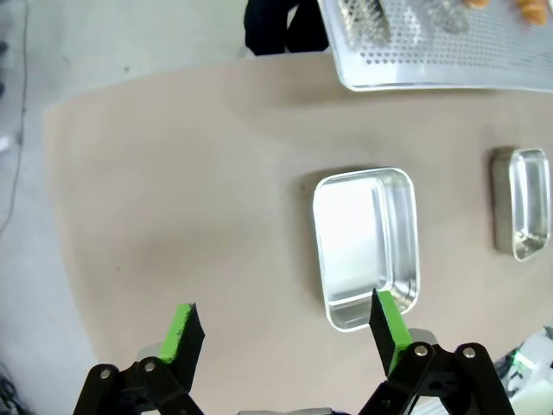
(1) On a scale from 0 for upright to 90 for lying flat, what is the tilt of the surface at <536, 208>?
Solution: 13 degrees
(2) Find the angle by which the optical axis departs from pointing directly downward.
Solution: 11 degrees
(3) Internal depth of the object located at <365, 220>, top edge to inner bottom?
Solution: 2 in
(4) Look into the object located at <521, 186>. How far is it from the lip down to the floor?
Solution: 2 in
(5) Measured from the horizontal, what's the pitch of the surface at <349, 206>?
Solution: 1 degree
